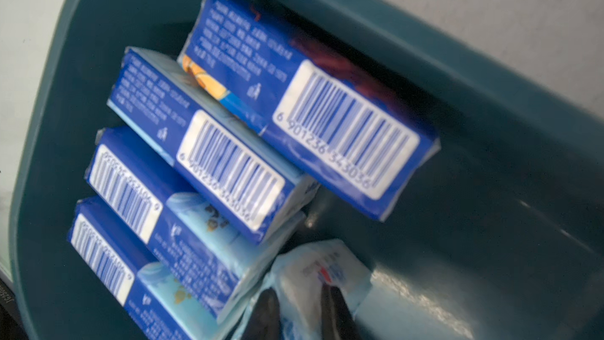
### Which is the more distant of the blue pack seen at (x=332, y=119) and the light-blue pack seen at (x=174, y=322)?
Of the blue pack seen at (x=332, y=119) and the light-blue pack seen at (x=174, y=322), the more remote from the camera is the light-blue pack.

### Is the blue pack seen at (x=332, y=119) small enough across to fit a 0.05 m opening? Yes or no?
Yes

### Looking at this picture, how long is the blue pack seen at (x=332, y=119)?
The overall length of the blue pack seen at (x=332, y=119) works out to 2.9 in.

